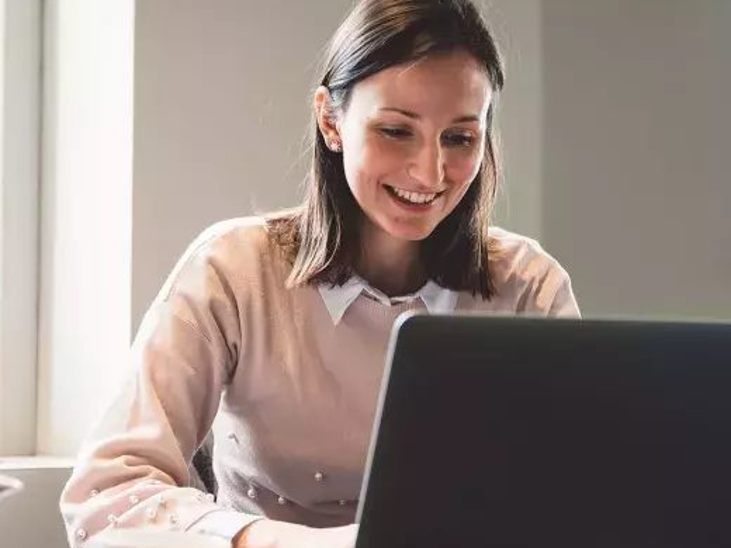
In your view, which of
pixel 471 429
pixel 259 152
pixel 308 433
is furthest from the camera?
pixel 259 152

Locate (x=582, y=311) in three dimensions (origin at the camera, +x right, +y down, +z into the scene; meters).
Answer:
(0.41, 0.07, 2.42)

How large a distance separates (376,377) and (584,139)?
106 centimetres

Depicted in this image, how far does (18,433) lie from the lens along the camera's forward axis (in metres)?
2.30

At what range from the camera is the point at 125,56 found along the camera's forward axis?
2.16m

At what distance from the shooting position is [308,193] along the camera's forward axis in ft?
5.67

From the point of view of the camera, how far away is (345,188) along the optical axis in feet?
5.57

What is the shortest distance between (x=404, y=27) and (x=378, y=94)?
86 mm

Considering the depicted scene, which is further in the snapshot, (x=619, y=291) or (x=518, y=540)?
(x=619, y=291)

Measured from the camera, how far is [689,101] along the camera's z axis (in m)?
2.54

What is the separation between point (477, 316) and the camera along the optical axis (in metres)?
0.85

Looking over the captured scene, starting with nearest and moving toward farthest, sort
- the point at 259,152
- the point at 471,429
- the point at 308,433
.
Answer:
the point at 471,429 → the point at 308,433 → the point at 259,152

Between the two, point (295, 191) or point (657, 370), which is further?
point (295, 191)

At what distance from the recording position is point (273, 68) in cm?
226

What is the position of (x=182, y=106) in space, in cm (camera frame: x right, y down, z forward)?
(-32, -29, 217)

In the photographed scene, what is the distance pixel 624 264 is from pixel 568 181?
0.64 ft

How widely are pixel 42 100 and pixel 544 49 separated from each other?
3.18 feet

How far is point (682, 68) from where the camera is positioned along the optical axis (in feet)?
8.32

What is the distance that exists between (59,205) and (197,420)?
3.00 feet

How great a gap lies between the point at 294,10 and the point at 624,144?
0.70 m

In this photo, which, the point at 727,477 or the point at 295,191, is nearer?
the point at 727,477

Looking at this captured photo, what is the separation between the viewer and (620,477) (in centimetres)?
94

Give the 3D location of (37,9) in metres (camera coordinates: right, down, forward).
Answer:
(-0.62, -0.50, 2.36)
